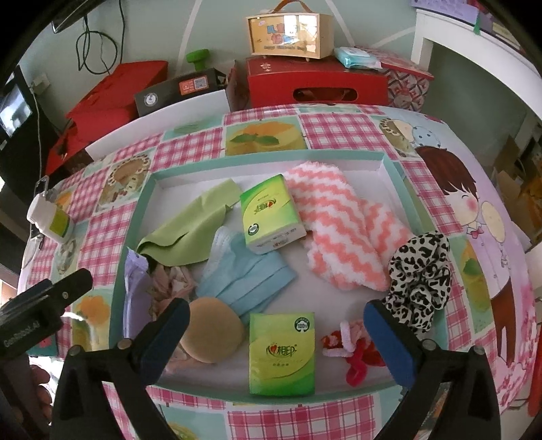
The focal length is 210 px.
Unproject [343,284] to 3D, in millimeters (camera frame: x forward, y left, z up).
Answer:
(154, -54, -36)

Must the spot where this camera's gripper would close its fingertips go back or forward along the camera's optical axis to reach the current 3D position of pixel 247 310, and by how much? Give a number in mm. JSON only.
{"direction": "forward", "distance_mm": 26}

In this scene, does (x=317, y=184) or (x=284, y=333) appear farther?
(x=317, y=184)

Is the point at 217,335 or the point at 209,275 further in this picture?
the point at 209,275

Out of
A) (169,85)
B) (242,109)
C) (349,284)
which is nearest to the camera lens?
(349,284)

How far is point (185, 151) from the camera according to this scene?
0.285m

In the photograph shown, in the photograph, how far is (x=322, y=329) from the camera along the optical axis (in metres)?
0.156

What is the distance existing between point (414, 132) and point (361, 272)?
301 mm

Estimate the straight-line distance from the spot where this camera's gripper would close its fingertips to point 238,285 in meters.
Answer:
0.042

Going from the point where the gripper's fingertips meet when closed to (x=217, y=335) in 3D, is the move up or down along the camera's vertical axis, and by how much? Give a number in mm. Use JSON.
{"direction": "down", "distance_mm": 32}

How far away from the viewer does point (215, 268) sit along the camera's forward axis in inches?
6.82

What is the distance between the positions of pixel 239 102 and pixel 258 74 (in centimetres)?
8.9

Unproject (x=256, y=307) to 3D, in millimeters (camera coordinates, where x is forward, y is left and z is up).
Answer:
(162, 14, -56)

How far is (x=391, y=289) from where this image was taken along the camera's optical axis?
0.145 metres

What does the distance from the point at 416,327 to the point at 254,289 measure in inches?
5.21

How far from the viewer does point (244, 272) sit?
167mm

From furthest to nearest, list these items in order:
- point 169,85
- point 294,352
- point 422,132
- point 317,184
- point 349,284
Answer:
point 169,85
point 422,132
point 317,184
point 349,284
point 294,352

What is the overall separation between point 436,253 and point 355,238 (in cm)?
6.5

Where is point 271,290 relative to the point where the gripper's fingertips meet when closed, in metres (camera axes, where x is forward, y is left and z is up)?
(0.032, 0.004, -0.004)

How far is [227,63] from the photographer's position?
0.471 meters

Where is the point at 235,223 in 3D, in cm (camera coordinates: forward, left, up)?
(20.8, 3.9, 1.5)

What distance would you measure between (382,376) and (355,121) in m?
0.350

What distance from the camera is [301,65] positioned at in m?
0.357

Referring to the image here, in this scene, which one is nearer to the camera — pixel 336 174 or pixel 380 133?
pixel 336 174

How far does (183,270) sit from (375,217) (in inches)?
7.10

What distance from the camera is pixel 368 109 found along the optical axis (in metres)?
0.308

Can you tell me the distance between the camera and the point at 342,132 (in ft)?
0.897
